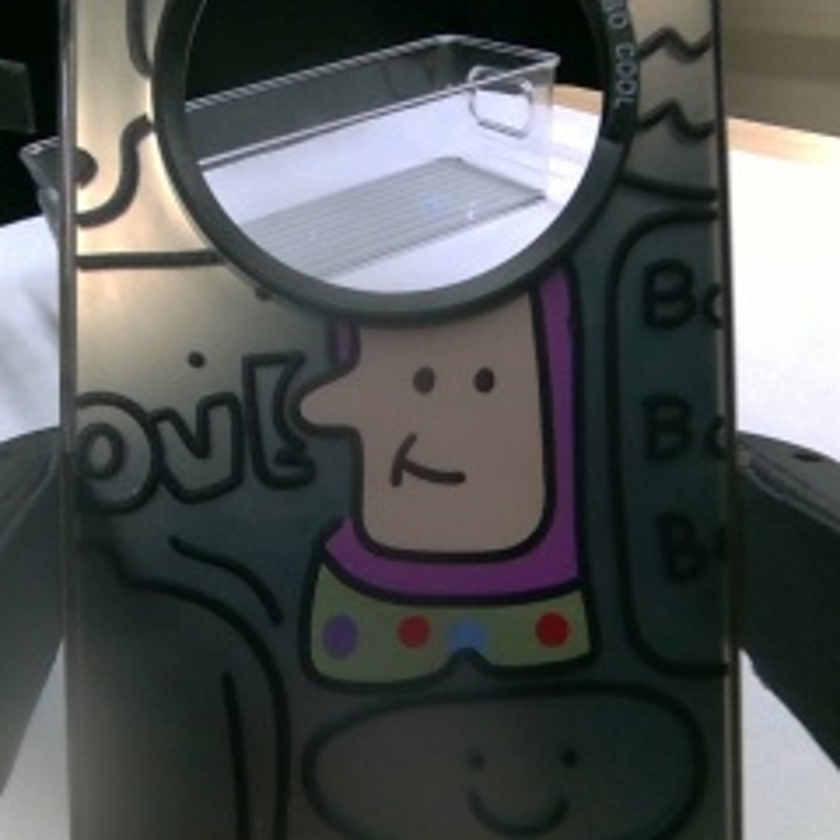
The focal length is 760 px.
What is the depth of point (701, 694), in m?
0.07
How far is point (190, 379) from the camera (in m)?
0.08
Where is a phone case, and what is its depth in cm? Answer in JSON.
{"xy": [397, 306], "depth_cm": 7.6}
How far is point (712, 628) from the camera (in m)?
0.07
